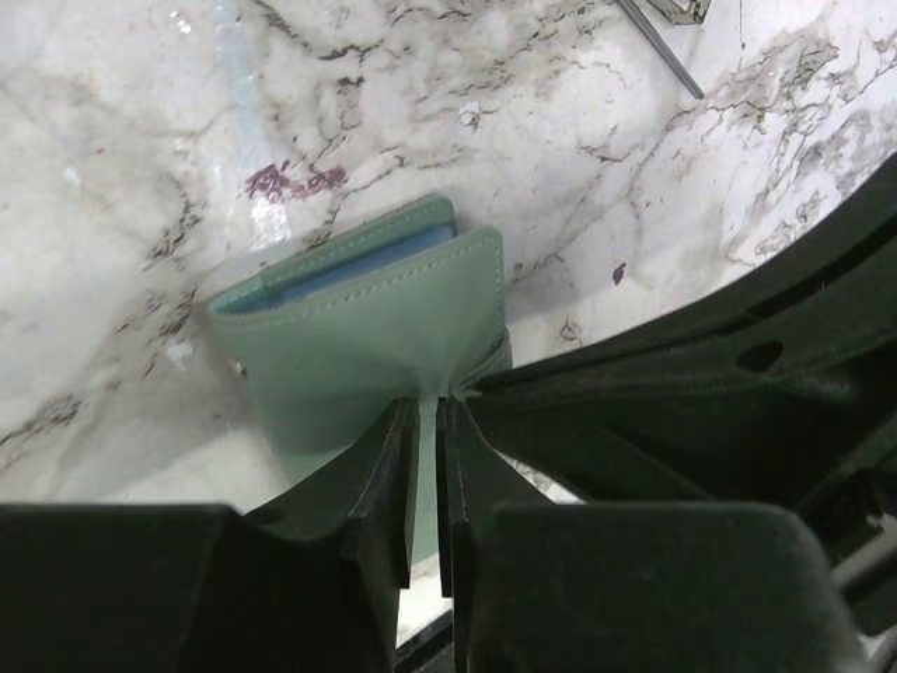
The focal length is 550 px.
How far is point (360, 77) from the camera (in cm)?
13.4
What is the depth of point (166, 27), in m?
0.11
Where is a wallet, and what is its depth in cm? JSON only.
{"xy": [384, 314], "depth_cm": 14.0}
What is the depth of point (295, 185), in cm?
13.5
